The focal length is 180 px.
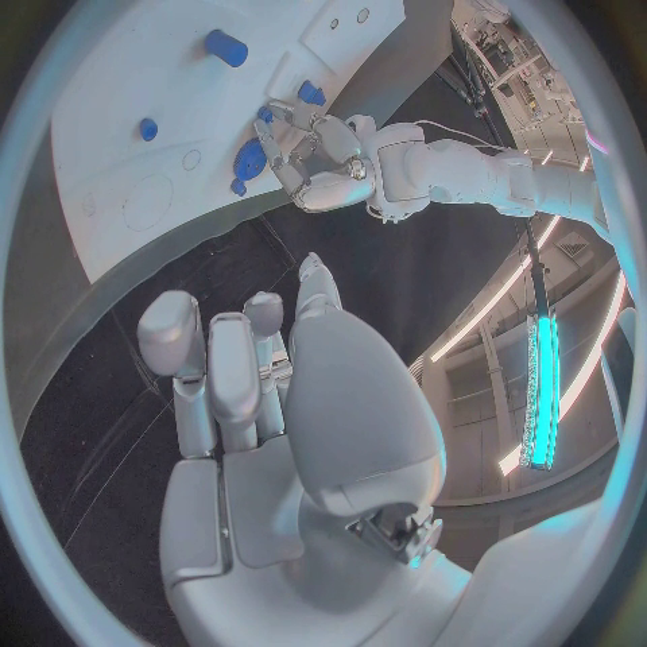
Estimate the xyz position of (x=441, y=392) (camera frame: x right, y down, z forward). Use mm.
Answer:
(1779, 803, 2199)

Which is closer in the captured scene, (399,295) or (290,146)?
(290,146)

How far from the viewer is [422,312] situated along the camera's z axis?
1.106 m

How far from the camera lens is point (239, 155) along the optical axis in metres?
0.199

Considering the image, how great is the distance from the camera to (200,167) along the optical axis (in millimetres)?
164

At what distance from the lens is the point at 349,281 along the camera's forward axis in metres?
1.078

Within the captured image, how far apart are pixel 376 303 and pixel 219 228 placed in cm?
100.8

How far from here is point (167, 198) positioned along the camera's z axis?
15.3cm

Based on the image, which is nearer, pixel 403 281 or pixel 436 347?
pixel 403 281

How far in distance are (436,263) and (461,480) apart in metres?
2.808

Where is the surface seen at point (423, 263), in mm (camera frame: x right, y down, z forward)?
(643, -290, 973)

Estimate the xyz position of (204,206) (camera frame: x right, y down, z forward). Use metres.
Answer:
(-0.173, -0.142, 0.225)

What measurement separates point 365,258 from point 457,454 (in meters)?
2.929

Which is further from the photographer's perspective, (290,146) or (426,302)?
(426,302)

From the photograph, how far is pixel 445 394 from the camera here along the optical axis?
2.262 meters

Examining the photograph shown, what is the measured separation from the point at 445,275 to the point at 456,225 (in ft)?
0.853

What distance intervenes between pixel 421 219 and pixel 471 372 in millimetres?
2484

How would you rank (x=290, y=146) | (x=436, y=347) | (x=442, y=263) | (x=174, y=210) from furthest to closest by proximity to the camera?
(x=436, y=347) → (x=442, y=263) → (x=290, y=146) → (x=174, y=210)

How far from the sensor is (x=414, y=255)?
0.964 m

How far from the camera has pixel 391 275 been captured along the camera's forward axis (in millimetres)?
1041

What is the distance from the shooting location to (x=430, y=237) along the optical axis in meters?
0.901

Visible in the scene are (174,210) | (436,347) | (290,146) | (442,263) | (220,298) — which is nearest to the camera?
(174,210)

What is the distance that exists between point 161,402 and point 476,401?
11.364ft
